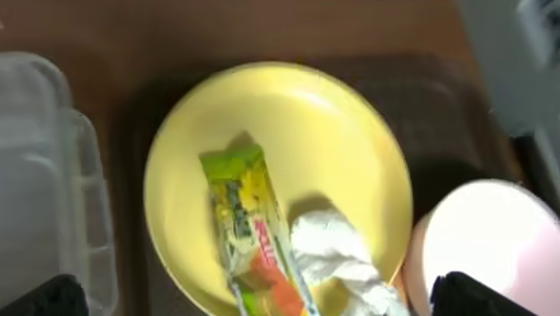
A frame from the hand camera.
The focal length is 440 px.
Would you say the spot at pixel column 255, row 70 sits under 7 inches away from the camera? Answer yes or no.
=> no
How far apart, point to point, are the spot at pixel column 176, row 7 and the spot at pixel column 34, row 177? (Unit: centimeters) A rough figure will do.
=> about 16 centimeters
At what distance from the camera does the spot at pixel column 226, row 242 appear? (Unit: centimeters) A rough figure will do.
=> about 28 centimeters
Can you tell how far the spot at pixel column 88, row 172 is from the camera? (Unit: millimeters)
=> about 281 millimeters
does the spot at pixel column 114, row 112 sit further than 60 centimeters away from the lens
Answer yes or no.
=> no
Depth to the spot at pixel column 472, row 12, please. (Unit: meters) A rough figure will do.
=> about 0.39 meters
